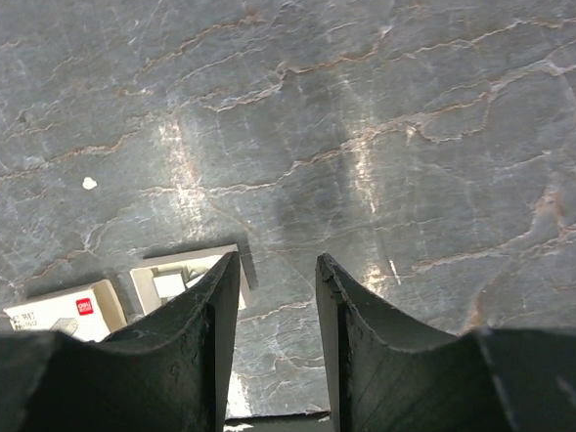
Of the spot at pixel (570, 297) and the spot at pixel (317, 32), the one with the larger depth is the spot at pixel (570, 297).
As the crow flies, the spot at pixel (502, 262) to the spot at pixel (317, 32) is 14.1 cm.
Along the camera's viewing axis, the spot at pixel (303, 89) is 17.3 cm out.
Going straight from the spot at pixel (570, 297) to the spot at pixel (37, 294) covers 28.4 cm.
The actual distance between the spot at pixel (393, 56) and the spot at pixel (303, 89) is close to 4.1 cm.
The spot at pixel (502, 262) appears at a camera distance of 19.1 cm.
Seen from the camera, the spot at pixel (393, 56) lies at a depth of 16.7 cm.
